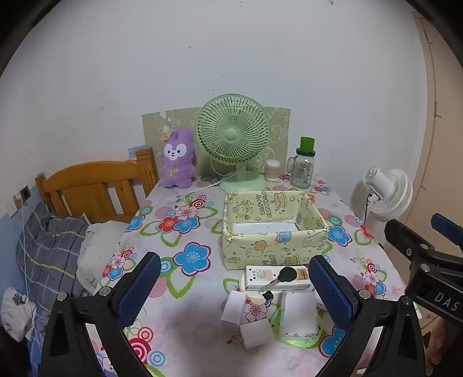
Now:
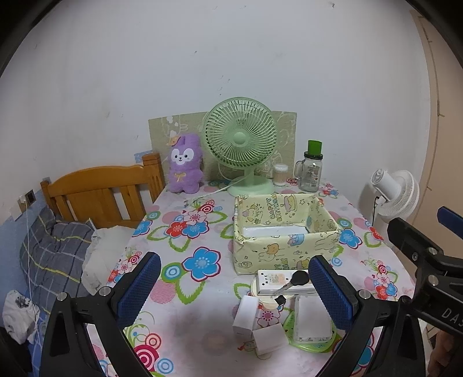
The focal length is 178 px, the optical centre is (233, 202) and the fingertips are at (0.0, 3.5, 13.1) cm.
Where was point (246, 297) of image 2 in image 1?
[234, 292]
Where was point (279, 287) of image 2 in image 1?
[267, 283]
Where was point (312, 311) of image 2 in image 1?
[299, 307]
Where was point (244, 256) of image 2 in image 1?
[233, 252]
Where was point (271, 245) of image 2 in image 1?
[259, 242]
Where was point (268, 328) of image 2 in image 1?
[255, 322]
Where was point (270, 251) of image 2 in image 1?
[258, 247]
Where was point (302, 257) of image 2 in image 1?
[289, 254]
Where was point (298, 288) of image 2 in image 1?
[285, 284]
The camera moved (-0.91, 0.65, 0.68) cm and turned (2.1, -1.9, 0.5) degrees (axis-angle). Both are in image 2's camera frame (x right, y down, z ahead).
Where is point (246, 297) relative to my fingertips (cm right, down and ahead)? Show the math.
Match in image 1: (234, 292)
Lens distortion: too large to triangulate
Depth ≈ 24.3 cm
Right of the camera ≈ 2.0 cm
Down from the camera ≈ 14.4 cm
Offset = (right, down, depth) - fingertips = (2.0, 14.4, 24.3) - (0.0, 3.5, 13.1) = (2.0, 10.9, 11.2) cm
If I closed now, would that point be between the fingertips? no
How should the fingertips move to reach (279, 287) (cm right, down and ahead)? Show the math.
Match in image 1: (267, 283)
Lens distortion: too large to triangulate
Depth ≈ 26.6 cm
Right of the camera ≈ 7.7 cm
Down from the camera ≈ 14.2 cm
Offset = (right, down, depth) - fingertips = (7.7, 14.2, 26.6) - (0.0, 3.5, 13.1) = (7.7, 10.7, 13.5) cm
If I closed now, would that point be between the fingertips? no
